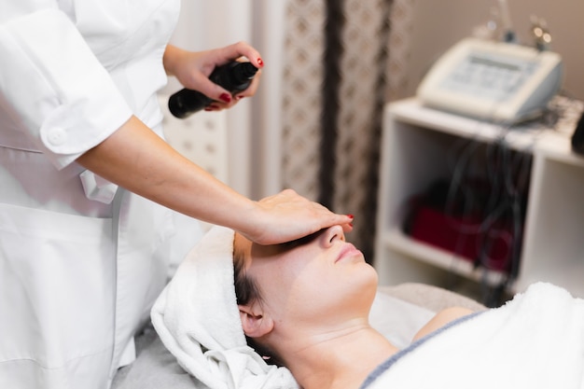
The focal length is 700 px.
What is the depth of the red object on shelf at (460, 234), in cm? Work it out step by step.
Edge pixels: (410, 223), (509, 252)
True span ≈ 33.8 cm
Span in pixels = √((509 − 410)² + (252 − 223)²) = 103 px
Depth = focal length × true span / span in pixels = 700 × 33.8 / 103 = 229.7 cm
